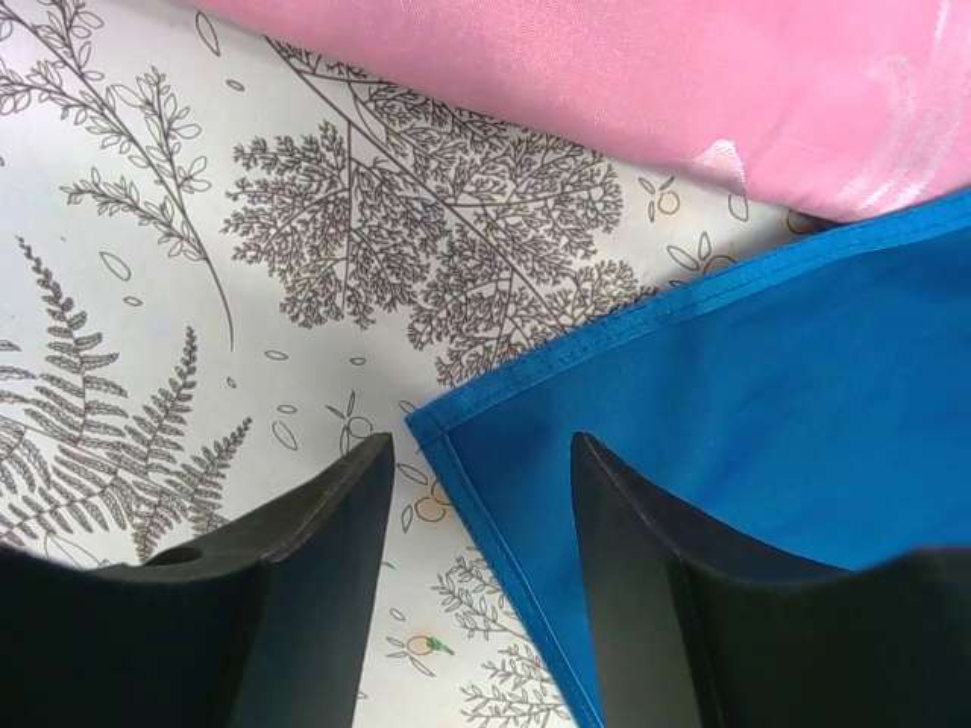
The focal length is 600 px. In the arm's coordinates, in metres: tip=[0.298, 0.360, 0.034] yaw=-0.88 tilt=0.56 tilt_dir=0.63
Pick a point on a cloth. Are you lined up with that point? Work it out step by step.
Cloth: pixel (783, 390)
Going straight down, the gripper lands at: (478, 420)
Offset right in the image: about 0.085 m
Offset up in the image: about 0.007 m
Image right, in the arm's axes = (cos(yaw), sin(yaw)) = (cos(-0.88), sin(-0.88)) = (0.637, -0.771)
Image up, in the arm's axes = (-sin(yaw), cos(yaw)) = (0.771, 0.637)
Move = offset right * image right + offset up * image up = 0.085 * (0.637, -0.771) + 0.007 * (0.771, 0.637) = (0.060, -0.061) m
Target = tip + move = (0.298, 0.360) + (0.060, -0.061) = (0.358, 0.299) m
Length of the move = sqrt(0.060^2 + (-0.061)^2) = 0.086 m
Lined up (within 0.02 m)? 0.086 >= 0.02, so no
